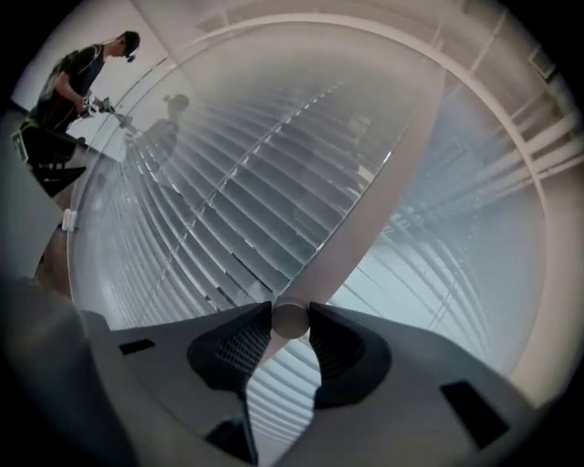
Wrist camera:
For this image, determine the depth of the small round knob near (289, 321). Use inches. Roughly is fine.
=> 4 inches.
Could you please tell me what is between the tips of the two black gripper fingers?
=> A small, round, pale knob
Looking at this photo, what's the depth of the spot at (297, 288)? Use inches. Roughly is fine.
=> 4 inches.
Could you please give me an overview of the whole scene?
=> A wide-angle view shows a gripper with two black fingers closed around a small round knob. Beyond it is a large, shiny, circular surface covered in striped reflections. A person in dark clothing and a cap is visible at the upper left.
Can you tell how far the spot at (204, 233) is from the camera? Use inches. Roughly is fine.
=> 7 inches.
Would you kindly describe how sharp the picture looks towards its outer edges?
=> The outer edges look soft and blurry, with dark corners.
